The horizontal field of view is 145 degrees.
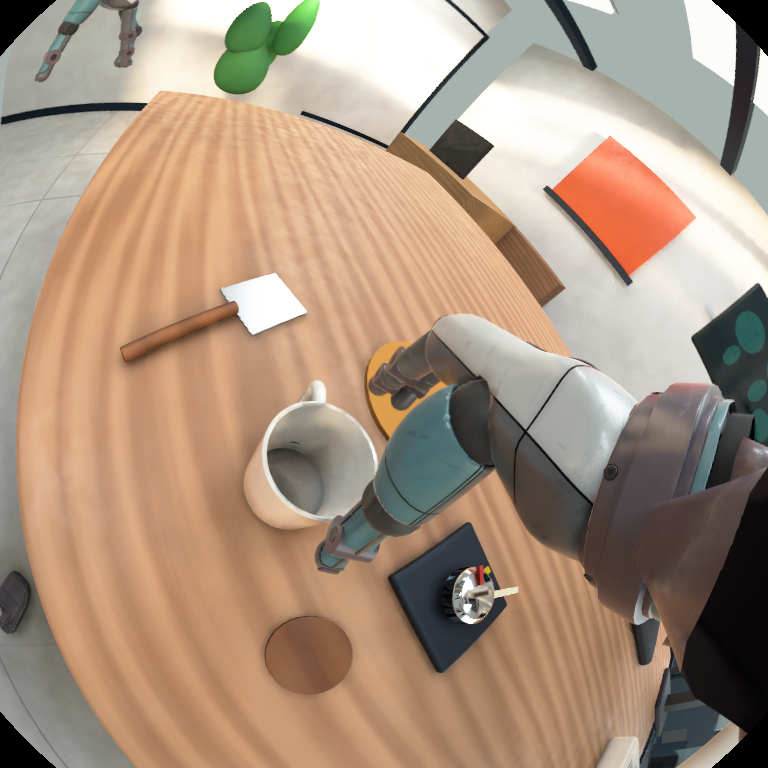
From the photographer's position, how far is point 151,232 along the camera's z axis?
29.4 cm

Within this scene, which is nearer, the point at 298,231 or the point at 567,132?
the point at 298,231

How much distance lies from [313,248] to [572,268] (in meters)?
3.34

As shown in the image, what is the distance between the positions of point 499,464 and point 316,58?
411.9 centimetres

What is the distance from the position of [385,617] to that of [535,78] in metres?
5.31

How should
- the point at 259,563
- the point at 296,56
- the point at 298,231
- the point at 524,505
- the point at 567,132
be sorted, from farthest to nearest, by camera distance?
the point at 567,132 > the point at 296,56 > the point at 298,231 > the point at 259,563 > the point at 524,505

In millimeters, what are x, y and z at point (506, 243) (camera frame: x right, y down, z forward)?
(1285, -1474, 2783)

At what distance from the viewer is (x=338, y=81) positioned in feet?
7.48

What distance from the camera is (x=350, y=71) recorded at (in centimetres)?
219.0

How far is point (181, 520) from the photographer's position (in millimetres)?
191

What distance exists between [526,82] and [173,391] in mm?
5204

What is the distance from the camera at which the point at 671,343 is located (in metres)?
2.04

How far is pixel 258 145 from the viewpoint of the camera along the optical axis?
58.5cm

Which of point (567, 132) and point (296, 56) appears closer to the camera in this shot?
point (296, 56)

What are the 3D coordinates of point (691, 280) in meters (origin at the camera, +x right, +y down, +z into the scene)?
(3.010, -1.013, 1.754)

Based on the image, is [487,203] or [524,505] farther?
[487,203]

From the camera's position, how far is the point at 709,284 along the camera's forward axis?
1.60 m

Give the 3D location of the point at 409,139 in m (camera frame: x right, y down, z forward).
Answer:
(0.267, -2.563, 2.463)

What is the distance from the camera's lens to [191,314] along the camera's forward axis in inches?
11.21

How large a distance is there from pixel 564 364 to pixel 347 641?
0.922 ft

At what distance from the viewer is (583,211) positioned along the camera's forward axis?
246.1cm

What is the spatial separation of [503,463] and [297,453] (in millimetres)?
233

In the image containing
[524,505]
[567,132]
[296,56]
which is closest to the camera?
[524,505]
